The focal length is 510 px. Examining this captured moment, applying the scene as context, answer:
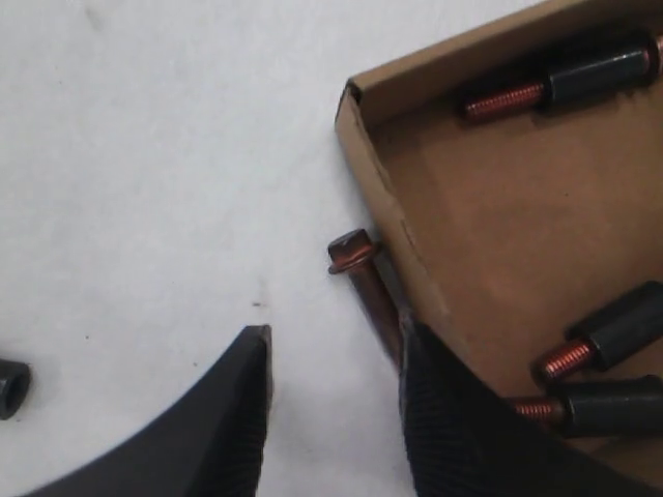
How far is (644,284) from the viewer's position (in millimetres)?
190

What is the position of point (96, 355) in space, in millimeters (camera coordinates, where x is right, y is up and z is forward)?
(-82, -44, 175)

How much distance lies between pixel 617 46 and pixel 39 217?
0.691 ft

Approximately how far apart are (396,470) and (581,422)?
0.067 metres

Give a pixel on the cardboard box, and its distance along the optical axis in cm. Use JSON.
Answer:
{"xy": [378, 176], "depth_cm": 13.9}

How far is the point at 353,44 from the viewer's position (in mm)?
188

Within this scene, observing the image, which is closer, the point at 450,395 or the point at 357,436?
the point at 450,395

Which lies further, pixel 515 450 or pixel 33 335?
pixel 33 335

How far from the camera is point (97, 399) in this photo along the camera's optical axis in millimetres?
175

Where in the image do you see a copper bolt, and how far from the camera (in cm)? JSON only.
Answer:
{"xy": [363, 278], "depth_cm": 17.1}

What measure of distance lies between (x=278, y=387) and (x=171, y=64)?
4.77 inches

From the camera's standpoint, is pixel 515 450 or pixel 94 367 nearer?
pixel 515 450

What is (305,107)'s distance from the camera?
0.185m

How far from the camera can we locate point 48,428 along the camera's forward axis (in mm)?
173

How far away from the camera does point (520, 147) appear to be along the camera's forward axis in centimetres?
19.1

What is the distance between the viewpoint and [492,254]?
0.190m

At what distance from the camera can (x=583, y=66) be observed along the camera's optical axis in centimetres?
17.8

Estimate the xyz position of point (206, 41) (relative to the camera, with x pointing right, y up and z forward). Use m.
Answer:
(-0.047, 0.066, 0.182)

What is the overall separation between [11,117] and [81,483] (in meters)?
0.154
